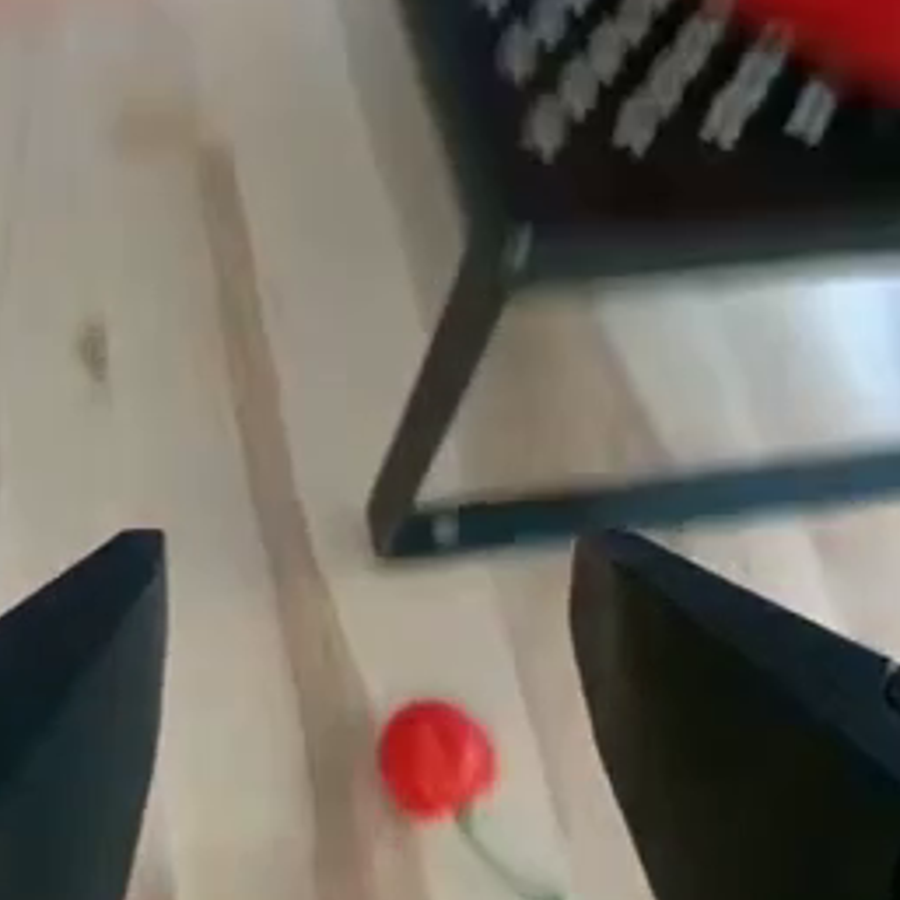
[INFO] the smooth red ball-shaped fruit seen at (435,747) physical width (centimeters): 2.4
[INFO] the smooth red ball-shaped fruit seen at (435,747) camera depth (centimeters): 24.6
